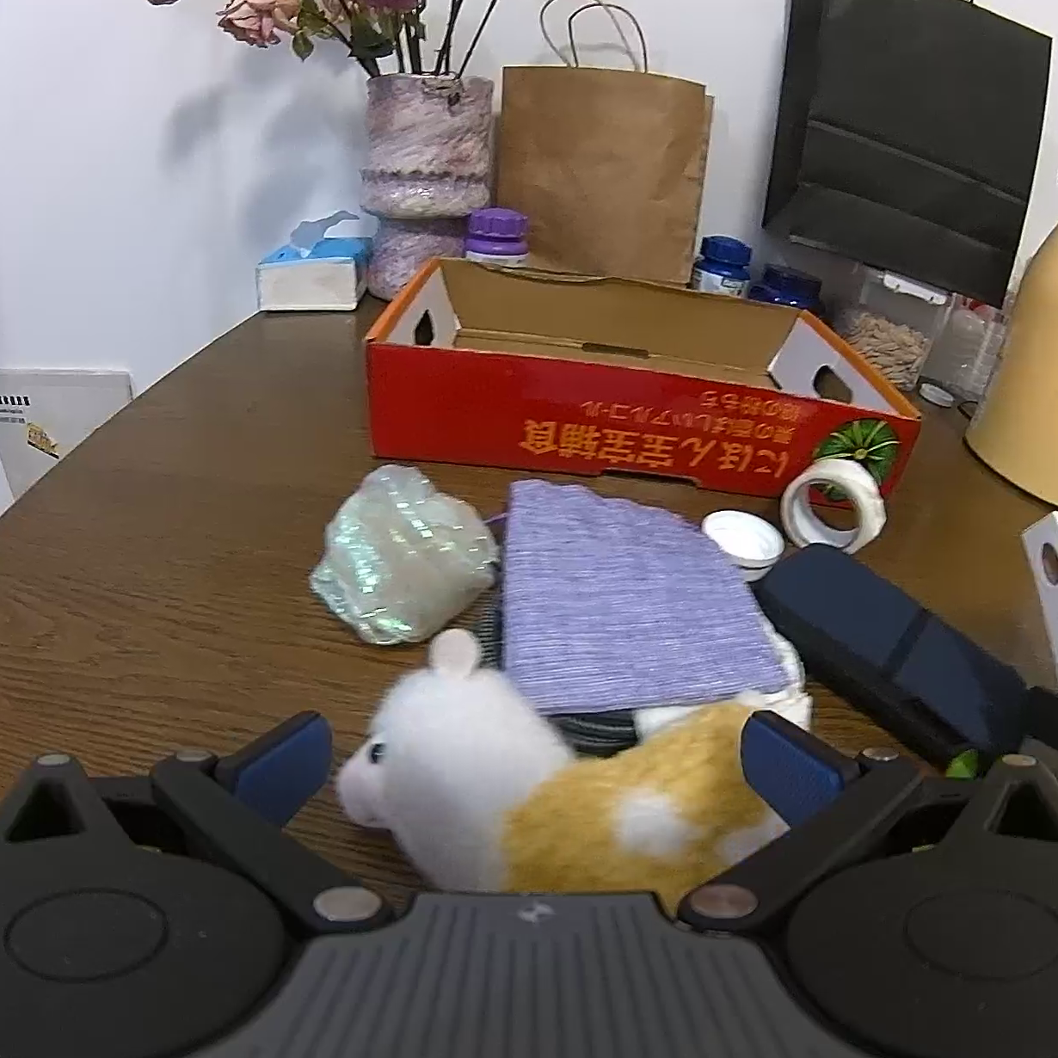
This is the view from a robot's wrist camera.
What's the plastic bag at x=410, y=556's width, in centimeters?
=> 6.0
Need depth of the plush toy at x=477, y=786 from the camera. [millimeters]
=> 152
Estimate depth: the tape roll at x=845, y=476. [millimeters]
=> 302
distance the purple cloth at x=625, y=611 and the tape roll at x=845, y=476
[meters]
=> 0.154
